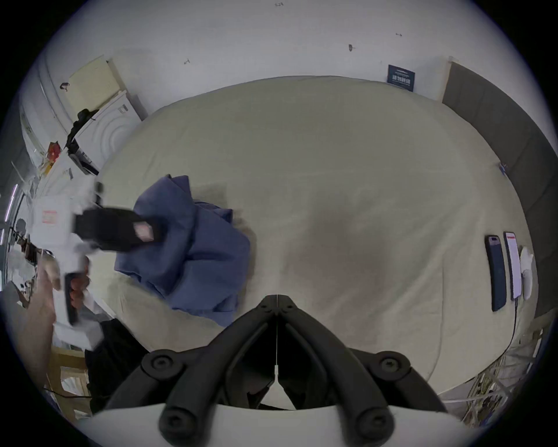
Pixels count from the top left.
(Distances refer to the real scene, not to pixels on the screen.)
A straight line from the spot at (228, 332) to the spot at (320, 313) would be 13.4 centimetres long.
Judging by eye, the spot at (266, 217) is 23.4 centimetres from the camera.
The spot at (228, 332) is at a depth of 6.4 centimetres.
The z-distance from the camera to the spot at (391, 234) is 19.4 centimetres.
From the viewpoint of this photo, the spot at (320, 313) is 16.6 centimetres away.
